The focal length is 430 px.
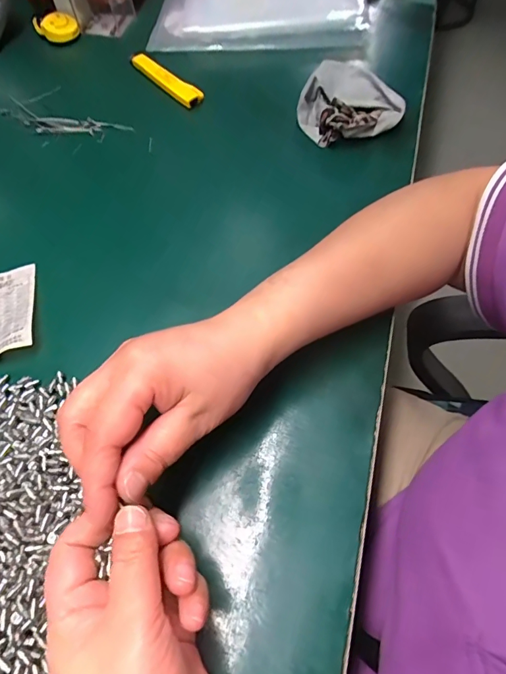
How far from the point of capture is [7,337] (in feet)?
1.028

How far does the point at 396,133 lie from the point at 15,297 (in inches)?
14.61

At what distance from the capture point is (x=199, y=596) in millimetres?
193

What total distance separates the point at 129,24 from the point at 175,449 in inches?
23.53

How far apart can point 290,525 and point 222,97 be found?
503mm

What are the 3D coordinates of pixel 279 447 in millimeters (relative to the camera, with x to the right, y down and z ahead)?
(17, 71, 272)

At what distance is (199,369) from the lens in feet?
0.711

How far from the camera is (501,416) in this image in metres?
0.260

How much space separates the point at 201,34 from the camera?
1.713 feet

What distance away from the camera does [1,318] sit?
331 mm

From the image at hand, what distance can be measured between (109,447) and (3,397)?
14.2 centimetres

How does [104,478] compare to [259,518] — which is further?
[259,518]

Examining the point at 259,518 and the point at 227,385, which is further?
the point at 259,518

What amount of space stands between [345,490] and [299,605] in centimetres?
6.6

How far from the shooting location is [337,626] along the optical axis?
0.223 m

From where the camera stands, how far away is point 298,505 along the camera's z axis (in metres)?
0.255

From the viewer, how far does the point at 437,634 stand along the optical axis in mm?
215

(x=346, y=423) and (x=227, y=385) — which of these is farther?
(x=346, y=423)

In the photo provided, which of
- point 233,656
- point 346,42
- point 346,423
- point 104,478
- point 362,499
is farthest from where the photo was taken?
point 346,42

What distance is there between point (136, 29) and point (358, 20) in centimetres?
29.0

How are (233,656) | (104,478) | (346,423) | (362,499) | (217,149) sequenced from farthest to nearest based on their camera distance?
(217,149)
(346,423)
(362,499)
(233,656)
(104,478)

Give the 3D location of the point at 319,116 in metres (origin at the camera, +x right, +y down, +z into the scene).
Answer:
(0.065, -0.217, 0.418)

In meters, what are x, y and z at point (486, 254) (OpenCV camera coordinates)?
(0.152, -0.054, 0.277)
